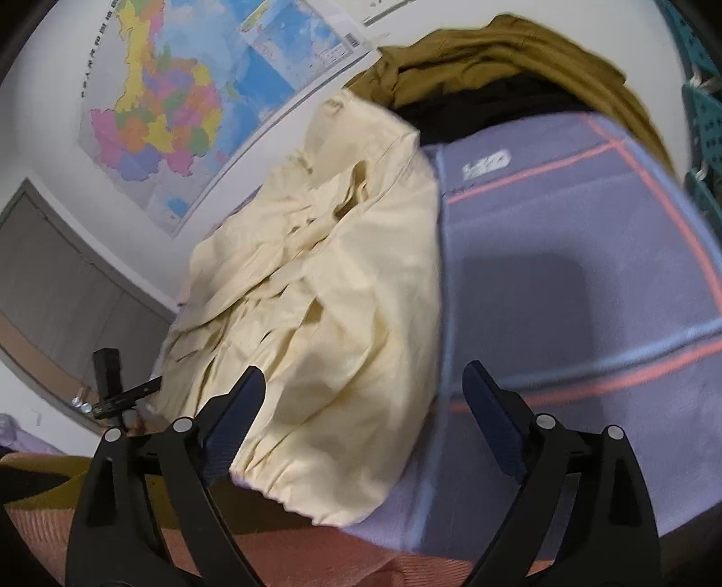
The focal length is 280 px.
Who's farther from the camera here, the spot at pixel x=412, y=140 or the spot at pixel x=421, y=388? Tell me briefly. The spot at pixel x=412, y=140 sits farther back.
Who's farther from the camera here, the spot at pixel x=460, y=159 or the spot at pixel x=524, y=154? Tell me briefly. The spot at pixel x=460, y=159 sits farther back.
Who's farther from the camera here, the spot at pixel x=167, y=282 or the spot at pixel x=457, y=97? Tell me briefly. The spot at pixel x=167, y=282 sits farther back.
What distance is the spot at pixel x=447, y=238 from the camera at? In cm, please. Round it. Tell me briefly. Maybe 20 centimeters.
